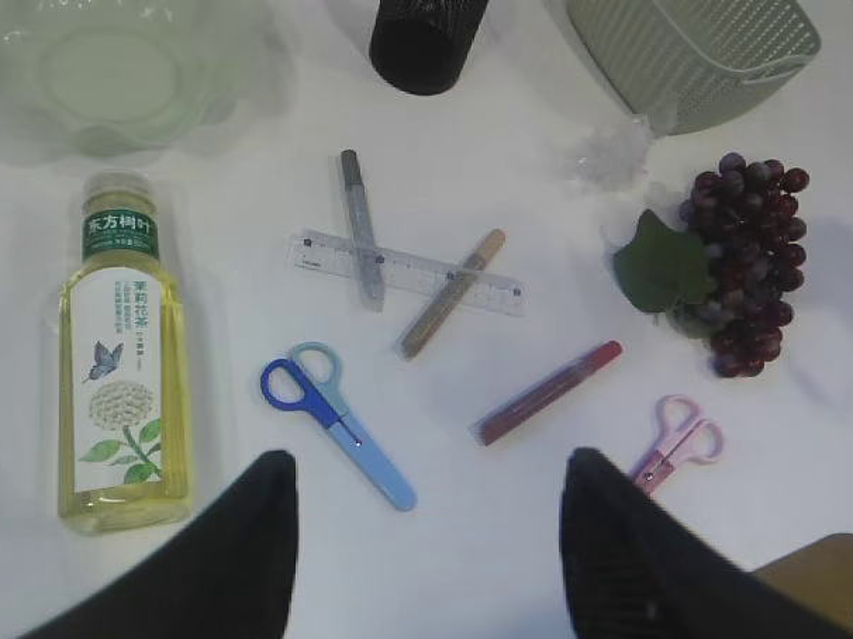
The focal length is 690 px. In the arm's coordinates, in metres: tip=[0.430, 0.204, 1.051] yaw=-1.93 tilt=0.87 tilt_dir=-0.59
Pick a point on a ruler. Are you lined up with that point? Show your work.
Ruler: at (406, 272)
Where the gripper would land if lowered straight down: (279, 611)
Offset right in the picture: about 0.062 m
Offset up in the picture: about 0.216 m
Picture right, in the arm's axes = (cos(yaw), sin(yaw)) = (cos(-1.93), sin(-1.93)) = (-0.352, -0.936)
Picture up, in the arm's axes = (-sin(yaw), cos(yaw)) = (0.936, -0.352)
Move = offset right * picture right + offset up * picture up = 0.062 * (-0.352, -0.936) + 0.216 * (0.936, -0.352) = (0.180, -0.134) m
Target = tip + move = (0.430, 0.204) + (0.180, -0.134) = (0.610, 0.070) m
Distance to move = sqrt(0.180^2 + (-0.134)^2) = 0.224 m
Lined up (within 0.02 m)? 0.224 >= 0.02, so no
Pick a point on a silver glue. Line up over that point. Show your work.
Silver glue: at (359, 227)
Where the gripper would land if lowered straight down: (279, 611)
Offset right in the picture: about 0.028 m
Offset up in the picture: about 0.249 m
Picture right, in the arm's axes = (cos(yaw), sin(yaw)) = (cos(-1.93), sin(-1.93)) = (-0.352, -0.936)
Picture up, in the arm's axes = (-sin(yaw), cos(yaw)) = (0.936, -0.352)
Move = offset right * picture right + offset up * picture up = 0.028 * (-0.352, -0.936) + 0.249 * (0.936, -0.352) = (0.223, -0.114) m
Target = tip + move = (0.430, 0.204) + (0.223, -0.114) = (0.653, 0.090) m
Distance to move = sqrt(0.223^2 + (-0.114)^2) = 0.250 m
Lined up before the move (within 0.02 m)? 0.250 >= 0.02, so no
